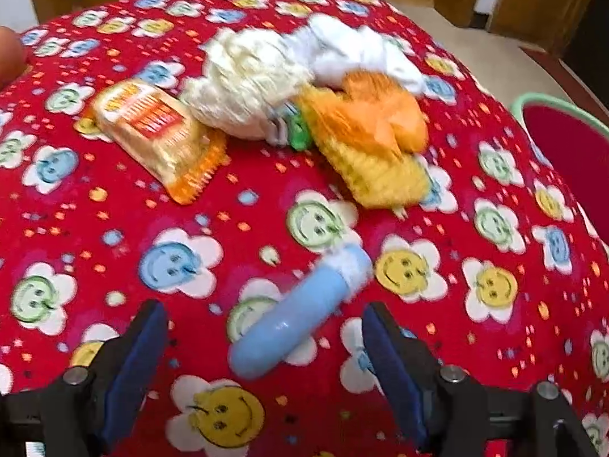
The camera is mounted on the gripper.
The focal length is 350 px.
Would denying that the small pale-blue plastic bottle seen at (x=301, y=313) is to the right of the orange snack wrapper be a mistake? yes
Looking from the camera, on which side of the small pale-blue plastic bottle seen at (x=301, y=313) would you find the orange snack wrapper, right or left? left
